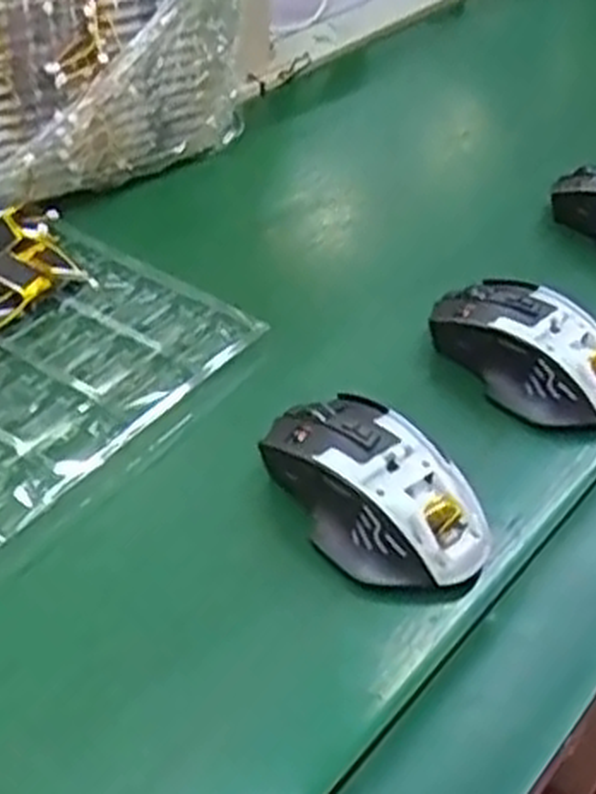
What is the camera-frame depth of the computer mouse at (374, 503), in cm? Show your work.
Edges: (288, 409), (464, 583)
True size across the view ≈ 11.1 cm
Apparent size = √((464 − 288)² + (583 − 409)²) = 247 px
Focal length ≈ 950 px
Depth = focal length × true size / apparent size = 950 × 11.1 / 247 = 42.7 cm
